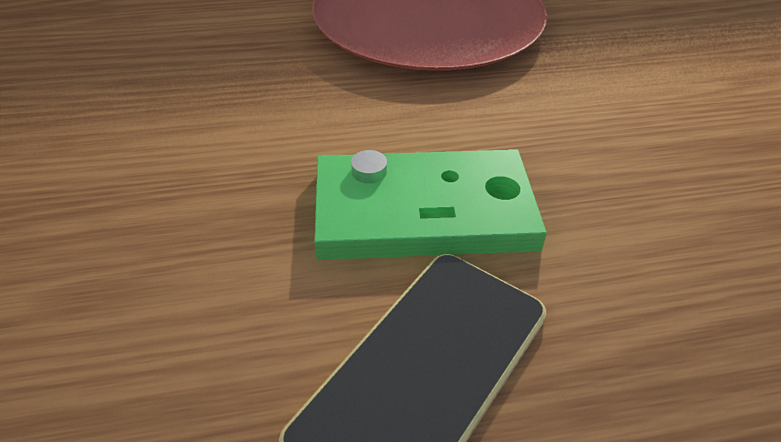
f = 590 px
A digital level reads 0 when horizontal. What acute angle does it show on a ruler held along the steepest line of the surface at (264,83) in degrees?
0

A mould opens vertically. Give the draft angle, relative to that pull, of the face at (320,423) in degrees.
90

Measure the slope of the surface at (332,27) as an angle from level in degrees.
22

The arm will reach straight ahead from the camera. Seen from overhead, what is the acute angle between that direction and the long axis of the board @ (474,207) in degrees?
86

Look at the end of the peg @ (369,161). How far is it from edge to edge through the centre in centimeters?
2

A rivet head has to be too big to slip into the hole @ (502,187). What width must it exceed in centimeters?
2

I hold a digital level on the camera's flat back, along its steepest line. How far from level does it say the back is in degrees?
45

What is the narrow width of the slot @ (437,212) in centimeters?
1

